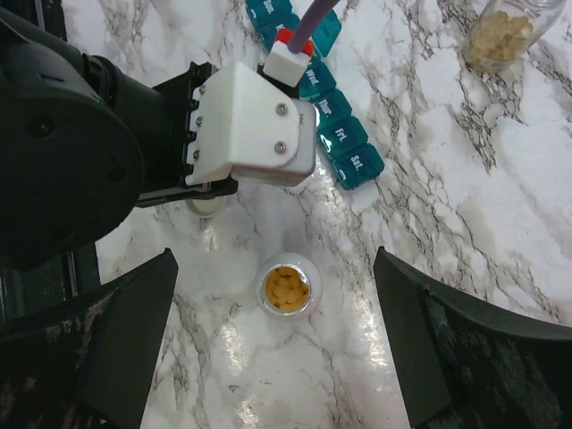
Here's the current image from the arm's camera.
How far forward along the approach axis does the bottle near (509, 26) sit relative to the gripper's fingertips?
Approx. 8.0 in
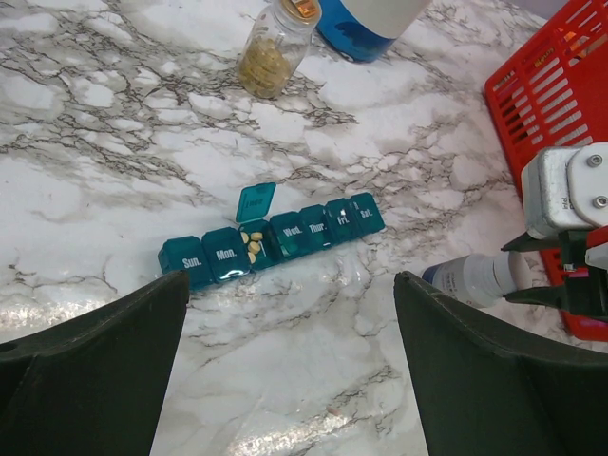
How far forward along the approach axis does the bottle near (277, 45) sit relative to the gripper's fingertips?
Approx. 9.4 in
